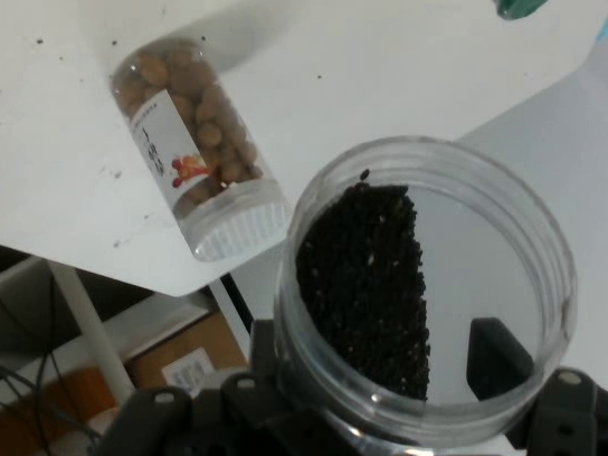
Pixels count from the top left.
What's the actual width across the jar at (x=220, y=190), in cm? 6.2 cm.
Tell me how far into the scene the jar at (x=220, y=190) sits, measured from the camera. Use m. 0.370 m.
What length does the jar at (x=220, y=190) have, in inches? 5.2 in.
